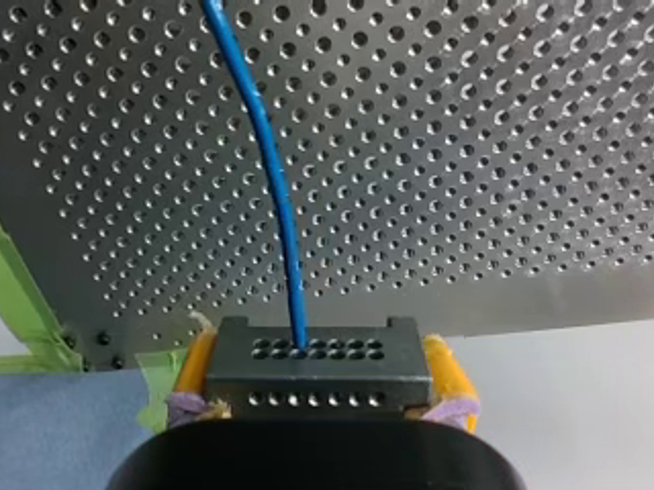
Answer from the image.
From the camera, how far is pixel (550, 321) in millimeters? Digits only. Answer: 497
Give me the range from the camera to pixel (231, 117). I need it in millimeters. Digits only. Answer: 373
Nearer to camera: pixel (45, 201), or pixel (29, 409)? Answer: pixel (45, 201)
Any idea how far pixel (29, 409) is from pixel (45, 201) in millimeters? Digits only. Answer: 296
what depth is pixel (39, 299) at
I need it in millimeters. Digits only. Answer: 469
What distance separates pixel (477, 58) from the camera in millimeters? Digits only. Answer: 355
